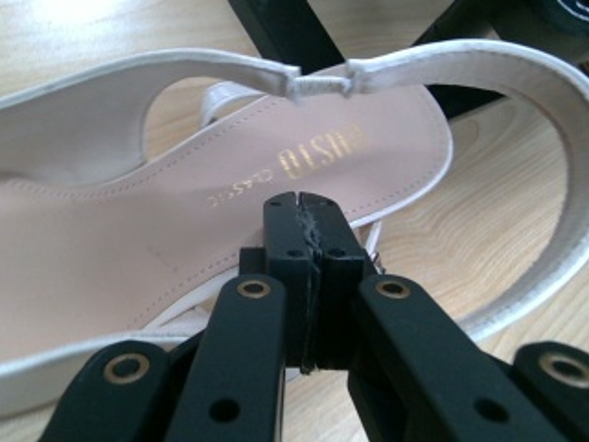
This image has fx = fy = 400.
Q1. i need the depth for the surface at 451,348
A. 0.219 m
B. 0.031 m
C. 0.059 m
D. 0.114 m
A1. C

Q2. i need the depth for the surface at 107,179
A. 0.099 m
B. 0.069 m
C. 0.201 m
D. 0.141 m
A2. D

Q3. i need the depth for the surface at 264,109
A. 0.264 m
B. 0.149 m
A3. B

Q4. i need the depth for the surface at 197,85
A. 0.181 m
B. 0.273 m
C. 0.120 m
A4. A

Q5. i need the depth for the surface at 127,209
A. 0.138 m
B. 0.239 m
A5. A

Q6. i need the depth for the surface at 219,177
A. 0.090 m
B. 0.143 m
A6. B

